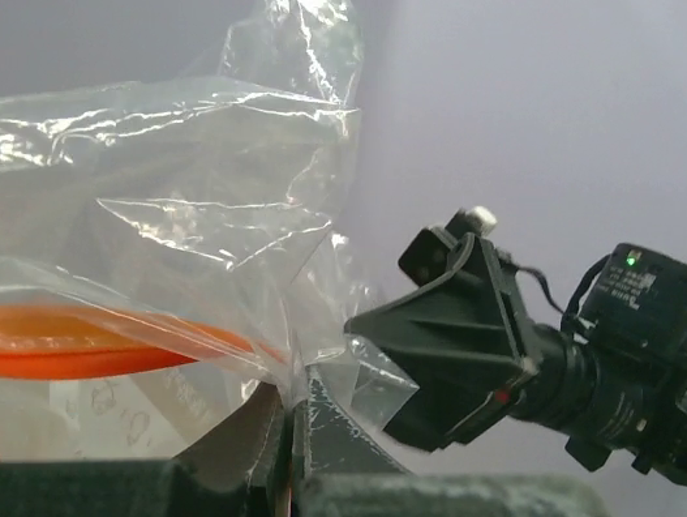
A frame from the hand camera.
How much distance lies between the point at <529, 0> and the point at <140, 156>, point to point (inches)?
24.3
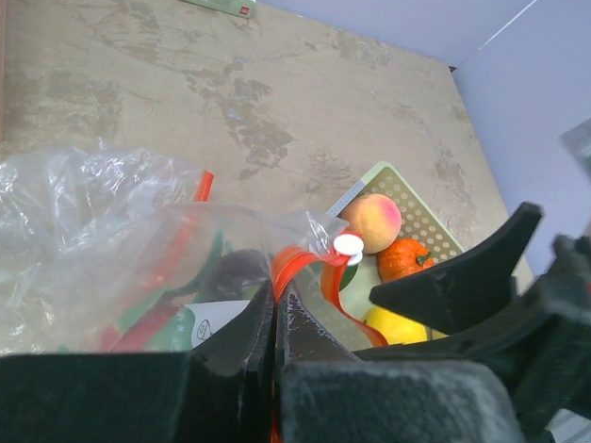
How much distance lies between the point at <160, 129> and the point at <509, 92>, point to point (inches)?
28.9
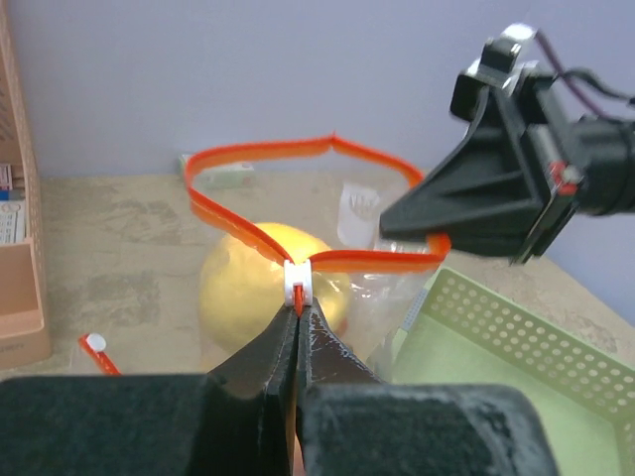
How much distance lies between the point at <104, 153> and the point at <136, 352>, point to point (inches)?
13.5
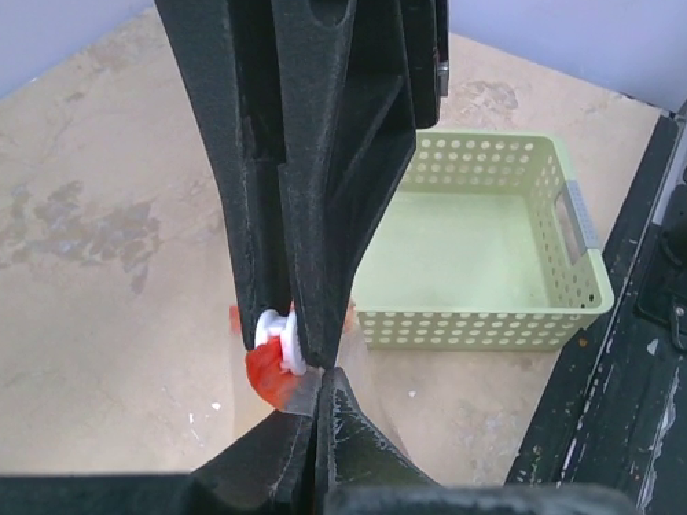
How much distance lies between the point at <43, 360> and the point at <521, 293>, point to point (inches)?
17.3
